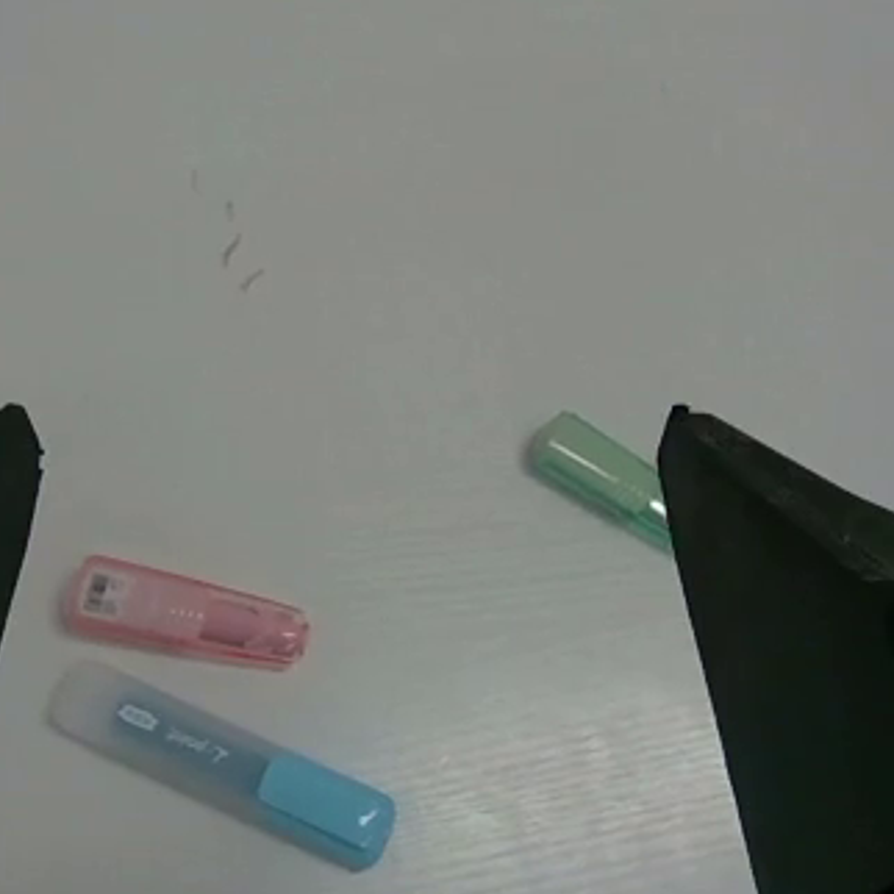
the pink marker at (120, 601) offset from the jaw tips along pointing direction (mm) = 83
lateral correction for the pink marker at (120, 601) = left
